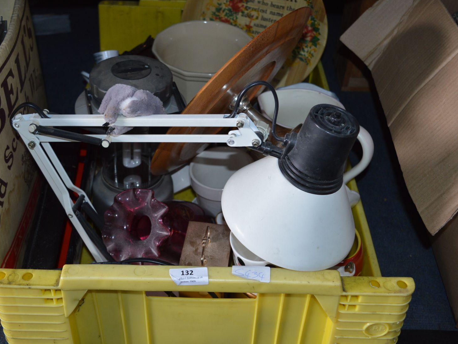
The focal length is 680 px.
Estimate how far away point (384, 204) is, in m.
1.372
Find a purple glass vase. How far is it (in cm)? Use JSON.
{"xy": [147, 225], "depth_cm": 107.3}
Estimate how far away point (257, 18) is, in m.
1.411
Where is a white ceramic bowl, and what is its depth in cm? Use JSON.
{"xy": [197, 51], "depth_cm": 137.7}
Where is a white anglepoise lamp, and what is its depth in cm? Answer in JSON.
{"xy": [299, 195], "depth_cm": 78.7}
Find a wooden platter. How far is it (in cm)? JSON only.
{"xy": [233, 83], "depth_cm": 93.7}
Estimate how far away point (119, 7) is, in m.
1.432
